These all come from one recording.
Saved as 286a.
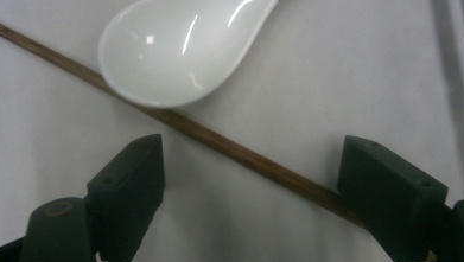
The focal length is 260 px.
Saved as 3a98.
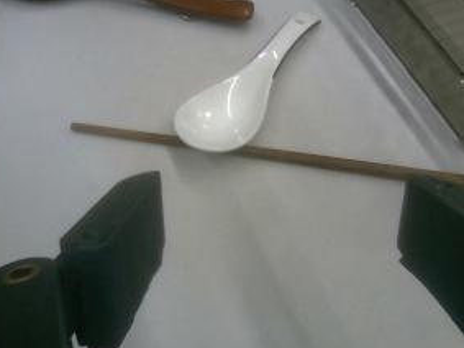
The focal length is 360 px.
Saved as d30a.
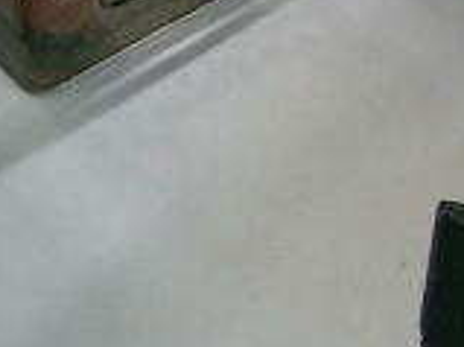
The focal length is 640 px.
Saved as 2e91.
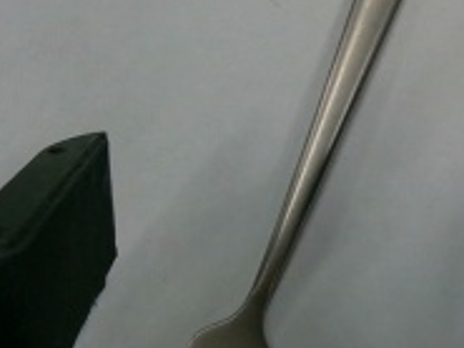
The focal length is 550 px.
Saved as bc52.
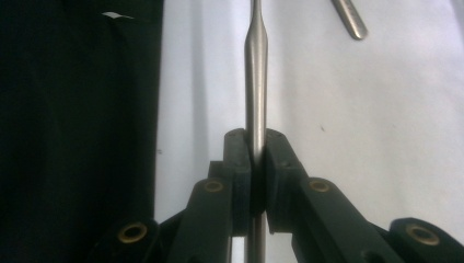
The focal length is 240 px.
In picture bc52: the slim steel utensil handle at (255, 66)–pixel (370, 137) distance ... 119 millimeters
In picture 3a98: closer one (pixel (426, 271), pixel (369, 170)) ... Pixel (426, 271)
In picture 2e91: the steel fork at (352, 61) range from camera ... 136 millimeters
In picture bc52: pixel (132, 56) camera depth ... 202 millimeters
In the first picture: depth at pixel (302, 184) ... 104 millimeters
